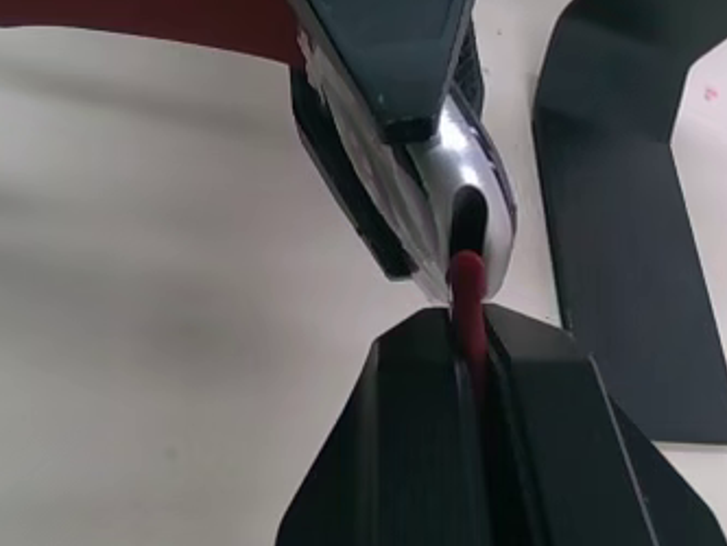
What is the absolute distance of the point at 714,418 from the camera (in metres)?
0.23

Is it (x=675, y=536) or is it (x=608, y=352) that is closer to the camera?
(x=675, y=536)

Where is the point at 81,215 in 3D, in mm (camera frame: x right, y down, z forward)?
(-56, -12, 170)

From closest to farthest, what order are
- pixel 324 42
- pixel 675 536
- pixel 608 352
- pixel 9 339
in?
1. pixel 675 536
2. pixel 324 42
3. pixel 9 339
4. pixel 608 352

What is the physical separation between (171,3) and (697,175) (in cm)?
21.6

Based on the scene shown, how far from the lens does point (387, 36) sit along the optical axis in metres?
0.08

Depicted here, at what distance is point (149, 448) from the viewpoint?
15.9 centimetres

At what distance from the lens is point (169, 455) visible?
0.526ft

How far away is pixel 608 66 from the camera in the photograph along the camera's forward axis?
0.833ft

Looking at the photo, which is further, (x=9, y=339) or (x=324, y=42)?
(x=9, y=339)

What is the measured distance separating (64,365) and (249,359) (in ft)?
0.12

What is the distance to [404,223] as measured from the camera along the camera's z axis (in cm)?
9.9

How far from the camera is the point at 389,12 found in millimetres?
84

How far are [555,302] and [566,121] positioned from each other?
6.0 cm

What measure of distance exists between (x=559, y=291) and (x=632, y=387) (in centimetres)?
3.1

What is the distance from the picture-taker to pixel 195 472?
6.36 inches

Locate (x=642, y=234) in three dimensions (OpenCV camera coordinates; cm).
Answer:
(8.2, -1.1, 25.1)

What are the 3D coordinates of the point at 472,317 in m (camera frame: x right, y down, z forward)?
(0.011, 0.004, 0.084)

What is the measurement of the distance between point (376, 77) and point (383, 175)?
1.6 centimetres

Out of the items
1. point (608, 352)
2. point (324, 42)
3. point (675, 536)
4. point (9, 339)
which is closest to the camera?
point (675, 536)

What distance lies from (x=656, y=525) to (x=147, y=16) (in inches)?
3.62

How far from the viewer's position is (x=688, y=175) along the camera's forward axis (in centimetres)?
27.9

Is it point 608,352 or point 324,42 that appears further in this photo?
point 608,352
